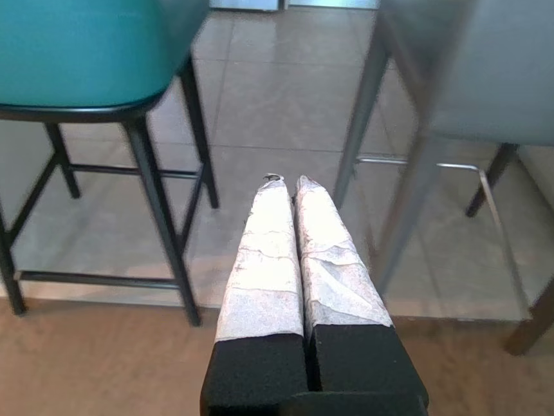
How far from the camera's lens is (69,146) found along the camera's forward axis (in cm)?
134.0

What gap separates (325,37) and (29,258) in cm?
163.2

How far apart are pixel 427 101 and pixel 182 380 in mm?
687

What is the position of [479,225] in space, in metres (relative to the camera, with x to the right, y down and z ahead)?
(0.566, 0.050, 1.206)

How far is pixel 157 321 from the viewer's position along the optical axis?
0.926 m

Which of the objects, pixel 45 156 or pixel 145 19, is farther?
pixel 45 156

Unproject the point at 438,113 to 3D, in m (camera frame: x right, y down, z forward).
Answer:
(0.203, -0.119, 0.542)

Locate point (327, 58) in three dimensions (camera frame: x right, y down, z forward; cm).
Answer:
(22.3, -66.4, 188.6)

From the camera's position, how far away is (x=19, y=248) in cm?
102.7

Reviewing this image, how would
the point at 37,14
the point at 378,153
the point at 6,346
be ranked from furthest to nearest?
the point at 378,153
the point at 6,346
the point at 37,14

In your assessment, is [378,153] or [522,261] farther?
[378,153]

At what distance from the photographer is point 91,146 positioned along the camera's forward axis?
1.347m

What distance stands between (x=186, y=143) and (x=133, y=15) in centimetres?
95.4

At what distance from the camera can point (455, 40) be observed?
483 mm

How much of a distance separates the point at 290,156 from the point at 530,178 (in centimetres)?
75.6

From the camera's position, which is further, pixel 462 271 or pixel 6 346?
pixel 462 271

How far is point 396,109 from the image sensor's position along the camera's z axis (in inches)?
63.83

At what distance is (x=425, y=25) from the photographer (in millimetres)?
709

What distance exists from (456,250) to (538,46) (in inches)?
29.33

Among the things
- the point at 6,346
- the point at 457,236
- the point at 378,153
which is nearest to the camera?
the point at 6,346

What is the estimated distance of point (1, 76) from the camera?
47.4cm

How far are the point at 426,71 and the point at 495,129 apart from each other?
0.120 metres

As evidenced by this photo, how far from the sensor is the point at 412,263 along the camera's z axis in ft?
3.598
